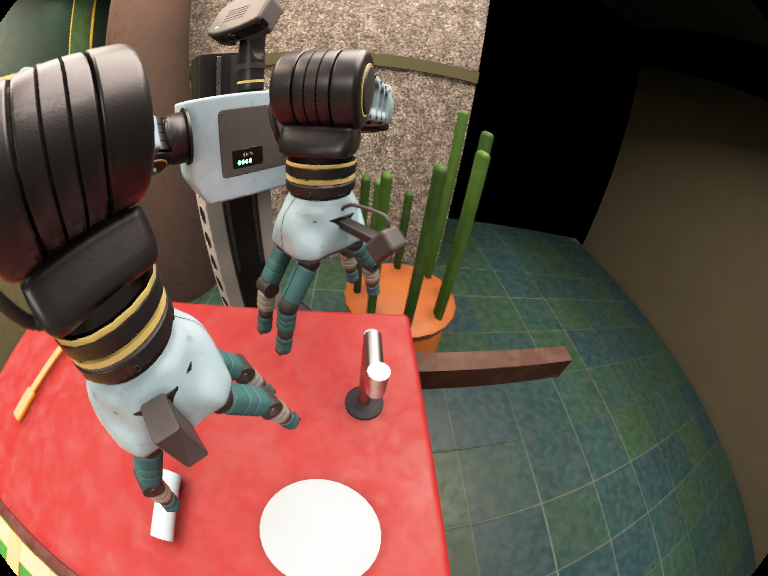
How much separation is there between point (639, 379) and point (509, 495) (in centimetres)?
132.4

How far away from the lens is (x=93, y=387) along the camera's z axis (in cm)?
7.1

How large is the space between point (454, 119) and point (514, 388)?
1.479 metres

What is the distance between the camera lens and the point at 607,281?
86.82 inches

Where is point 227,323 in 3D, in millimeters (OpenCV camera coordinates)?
(-248, 56, 397)

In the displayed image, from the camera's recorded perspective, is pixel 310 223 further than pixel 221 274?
No

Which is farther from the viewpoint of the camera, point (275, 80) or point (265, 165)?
point (265, 165)

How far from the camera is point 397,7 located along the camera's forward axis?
93.8cm

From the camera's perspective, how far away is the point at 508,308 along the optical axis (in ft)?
5.572

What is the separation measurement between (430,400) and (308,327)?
2.964 feet

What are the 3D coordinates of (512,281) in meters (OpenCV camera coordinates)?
(0.959, -0.049, 1.952)

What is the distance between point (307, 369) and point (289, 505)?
0.597 feet

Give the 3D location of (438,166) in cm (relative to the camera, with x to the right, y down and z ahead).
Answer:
(13.5, -30.0, 64.2)

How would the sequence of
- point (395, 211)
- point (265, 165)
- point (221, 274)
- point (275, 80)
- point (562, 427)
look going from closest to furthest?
point (275, 80) → point (265, 165) → point (221, 274) → point (562, 427) → point (395, 211)

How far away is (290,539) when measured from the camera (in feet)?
0.591

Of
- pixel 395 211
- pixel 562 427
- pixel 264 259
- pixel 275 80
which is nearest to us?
pixel 275 80

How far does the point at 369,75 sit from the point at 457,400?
1235 millimetres

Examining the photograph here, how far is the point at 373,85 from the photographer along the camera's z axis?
0.175m

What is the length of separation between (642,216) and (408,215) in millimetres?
2536

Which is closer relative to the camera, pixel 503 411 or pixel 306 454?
pixel 306 454

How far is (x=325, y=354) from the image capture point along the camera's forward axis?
1.249ft

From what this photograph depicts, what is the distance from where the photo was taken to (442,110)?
1.335m

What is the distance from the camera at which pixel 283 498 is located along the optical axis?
0.214 metres
